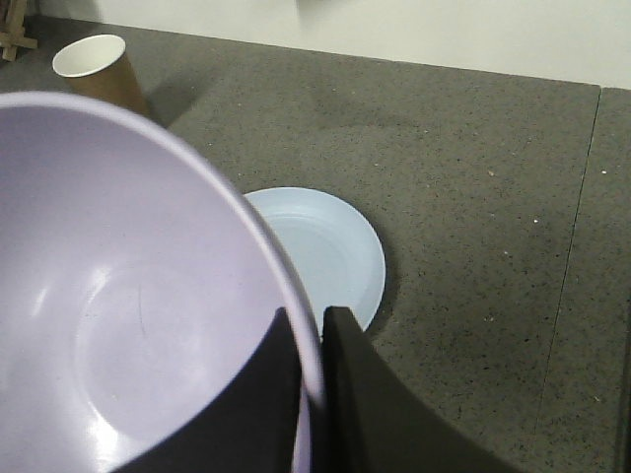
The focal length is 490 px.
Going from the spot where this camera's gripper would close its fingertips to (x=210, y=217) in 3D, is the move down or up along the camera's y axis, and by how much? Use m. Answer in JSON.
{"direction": "up", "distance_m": 0.031}

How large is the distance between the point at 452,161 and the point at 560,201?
12.0 centimetres

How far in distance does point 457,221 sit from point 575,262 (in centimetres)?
11.1

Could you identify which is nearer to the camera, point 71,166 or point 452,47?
point 71,166

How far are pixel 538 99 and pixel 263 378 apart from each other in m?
0.621

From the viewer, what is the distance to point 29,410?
0.151m

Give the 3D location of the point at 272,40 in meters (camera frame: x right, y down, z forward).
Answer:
(-0.067, -0.284, 0.780)

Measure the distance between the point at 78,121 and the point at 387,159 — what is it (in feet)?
1.571

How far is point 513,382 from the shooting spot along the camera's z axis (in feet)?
1.277

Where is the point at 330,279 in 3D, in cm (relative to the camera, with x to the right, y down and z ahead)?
(1.5, 5.8, 46.9)

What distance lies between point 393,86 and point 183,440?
65.1cm

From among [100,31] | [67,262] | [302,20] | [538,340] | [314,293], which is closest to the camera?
[67,262]

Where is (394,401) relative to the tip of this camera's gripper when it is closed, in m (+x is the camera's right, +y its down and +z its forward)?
(0.012, -0.001, -0.043)

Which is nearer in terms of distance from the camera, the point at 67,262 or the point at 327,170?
the point at 67,262

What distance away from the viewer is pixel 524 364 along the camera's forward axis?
0.398 m

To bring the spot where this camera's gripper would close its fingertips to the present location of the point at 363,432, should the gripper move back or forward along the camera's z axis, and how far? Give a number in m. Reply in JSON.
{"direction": "back", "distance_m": 0.053}

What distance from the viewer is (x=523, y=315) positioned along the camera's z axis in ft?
1.393

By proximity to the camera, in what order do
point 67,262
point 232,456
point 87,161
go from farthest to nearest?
1. point 67,262
2. point 87,161
3. point 232,456

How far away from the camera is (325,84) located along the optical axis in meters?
0.695

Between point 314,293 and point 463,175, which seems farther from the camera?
point 463,175

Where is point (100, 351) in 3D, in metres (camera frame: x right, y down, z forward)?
(-0.069, 0.042, 0.157)

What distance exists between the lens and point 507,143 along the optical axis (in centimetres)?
56.4

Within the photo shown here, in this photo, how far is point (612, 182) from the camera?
505 mm

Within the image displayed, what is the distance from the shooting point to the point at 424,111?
62.2 cm

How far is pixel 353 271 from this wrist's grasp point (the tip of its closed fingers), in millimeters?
351

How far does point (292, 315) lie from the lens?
0.099m

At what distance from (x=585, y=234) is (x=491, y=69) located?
28.5 centimetres
